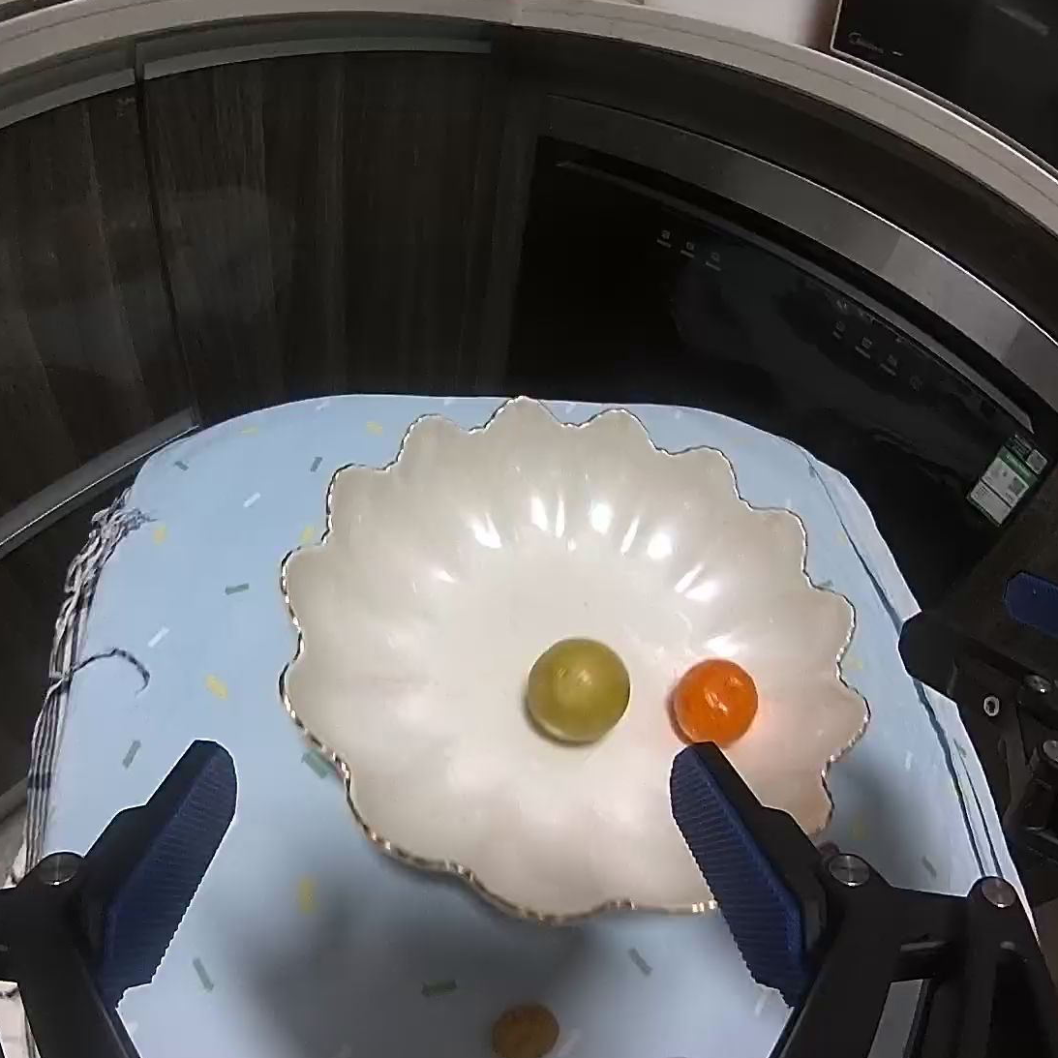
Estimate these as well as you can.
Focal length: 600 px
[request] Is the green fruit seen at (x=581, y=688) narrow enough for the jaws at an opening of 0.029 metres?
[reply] Nope.
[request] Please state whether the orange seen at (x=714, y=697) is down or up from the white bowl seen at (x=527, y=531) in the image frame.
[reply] Down.
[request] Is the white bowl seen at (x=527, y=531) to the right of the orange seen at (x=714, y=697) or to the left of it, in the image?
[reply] Left.
